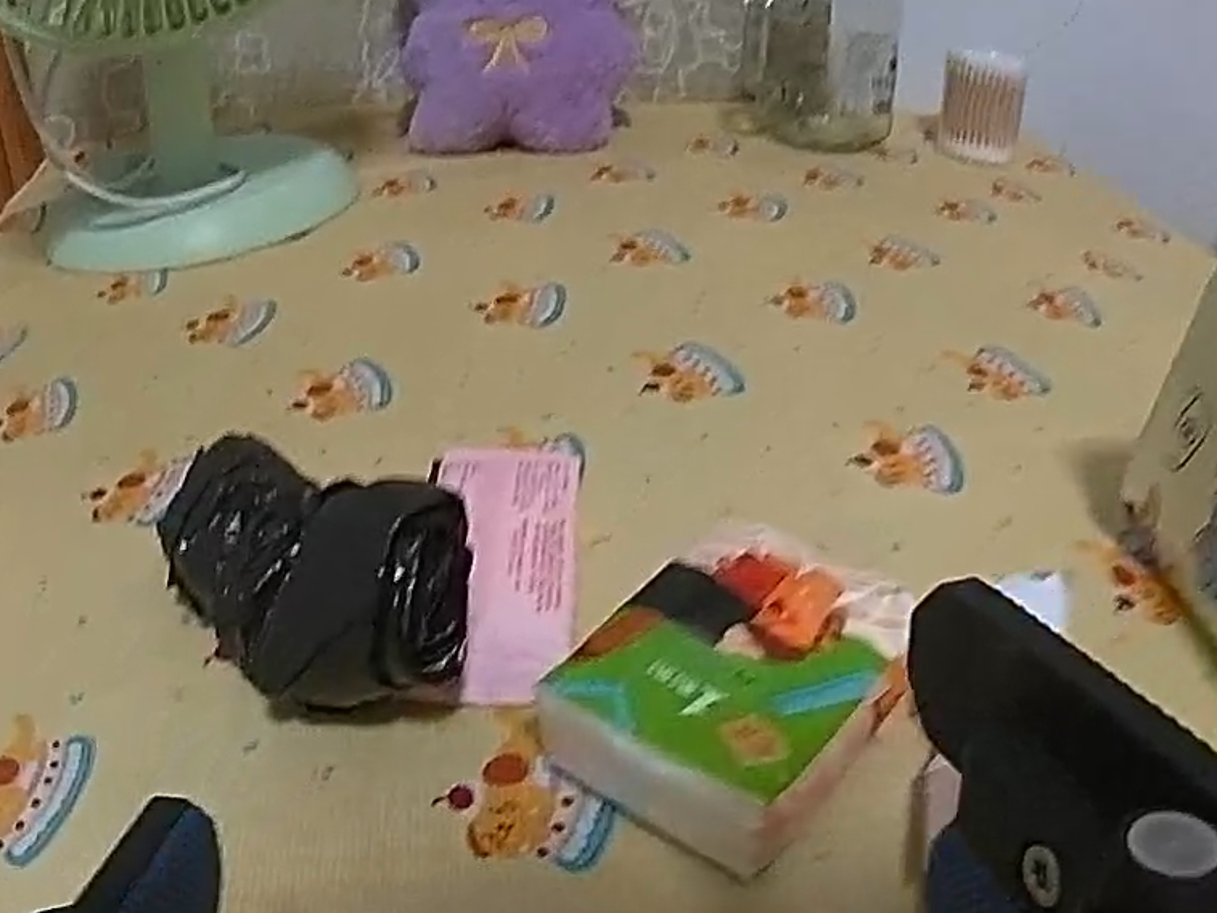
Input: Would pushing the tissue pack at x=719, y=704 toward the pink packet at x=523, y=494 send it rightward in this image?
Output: no
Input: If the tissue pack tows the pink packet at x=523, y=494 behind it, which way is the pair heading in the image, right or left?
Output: right
